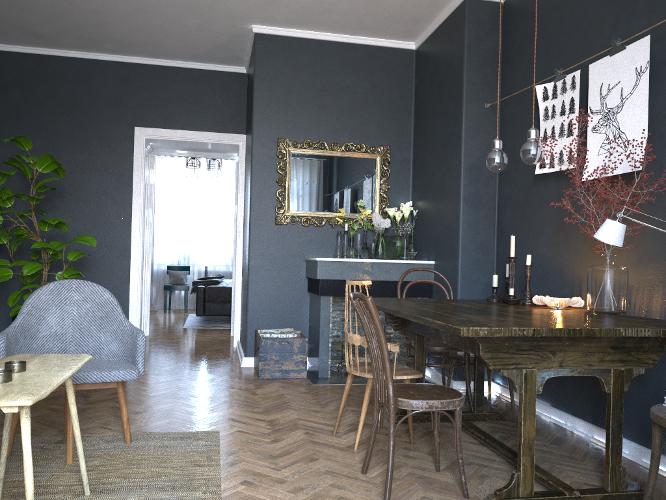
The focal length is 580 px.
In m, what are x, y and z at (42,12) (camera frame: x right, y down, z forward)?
(-2.48, -2.11, 4.93)

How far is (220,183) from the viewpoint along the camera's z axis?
10.6 metres

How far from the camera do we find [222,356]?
219 inches

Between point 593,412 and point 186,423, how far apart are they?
7.50 feet

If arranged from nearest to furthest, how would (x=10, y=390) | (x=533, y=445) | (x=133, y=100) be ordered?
(x=10, y=390)
(x=533, y=445)
(x=133, y=100)

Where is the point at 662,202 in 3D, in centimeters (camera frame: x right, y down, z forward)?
(158, -27, 276)

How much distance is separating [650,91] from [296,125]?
3.02 metres

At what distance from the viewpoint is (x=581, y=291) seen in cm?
335

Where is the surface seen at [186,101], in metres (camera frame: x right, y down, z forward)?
(-1.54, -1.67, 6.09)

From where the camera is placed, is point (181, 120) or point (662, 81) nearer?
point (662, 81)

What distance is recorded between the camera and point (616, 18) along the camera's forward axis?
10.2ft

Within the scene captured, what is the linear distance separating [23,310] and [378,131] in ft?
11.5

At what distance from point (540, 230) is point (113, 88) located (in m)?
4.49

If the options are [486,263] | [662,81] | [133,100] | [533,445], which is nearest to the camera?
[533,445]

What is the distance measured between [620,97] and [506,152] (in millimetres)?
1347

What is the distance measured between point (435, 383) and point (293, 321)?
138 centimetres

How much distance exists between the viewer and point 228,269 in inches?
418

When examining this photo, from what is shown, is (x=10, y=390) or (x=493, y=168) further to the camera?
(x=493, y=168)

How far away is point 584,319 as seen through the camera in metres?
2.44

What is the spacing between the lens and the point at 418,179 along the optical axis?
5233 mm

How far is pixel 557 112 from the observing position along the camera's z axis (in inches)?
137

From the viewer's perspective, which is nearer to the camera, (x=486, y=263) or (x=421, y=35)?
(x=486, y=263)

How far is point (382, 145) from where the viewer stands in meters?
5.34
